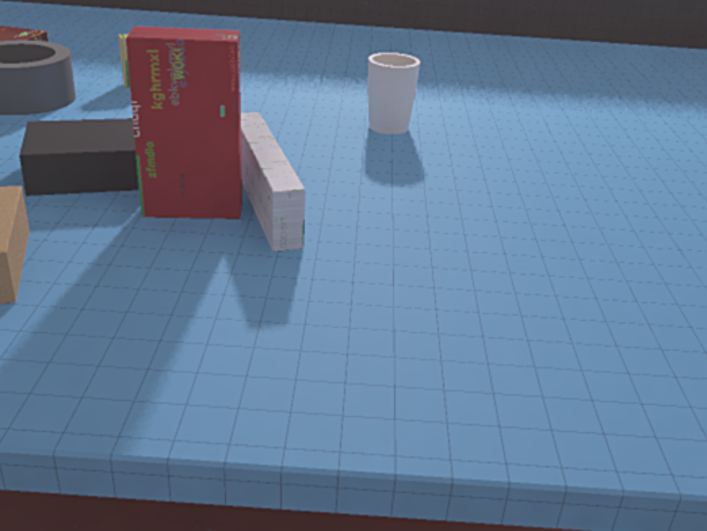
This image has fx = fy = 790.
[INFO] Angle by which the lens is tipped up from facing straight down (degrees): 60 degrees
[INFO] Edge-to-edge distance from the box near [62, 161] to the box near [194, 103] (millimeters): 19 mm
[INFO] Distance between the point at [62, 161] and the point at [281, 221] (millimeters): 196 mm
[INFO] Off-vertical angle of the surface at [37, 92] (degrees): 0 degrees
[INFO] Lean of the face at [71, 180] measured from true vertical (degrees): 0 degrees
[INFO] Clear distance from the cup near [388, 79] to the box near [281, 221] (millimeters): 144 mm
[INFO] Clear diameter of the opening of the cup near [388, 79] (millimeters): 45 mm
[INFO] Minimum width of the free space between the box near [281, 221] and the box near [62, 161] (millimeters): 71 mm
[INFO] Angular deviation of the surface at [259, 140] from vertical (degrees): 90 degrees
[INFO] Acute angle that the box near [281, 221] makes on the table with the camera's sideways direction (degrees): 73 degrees
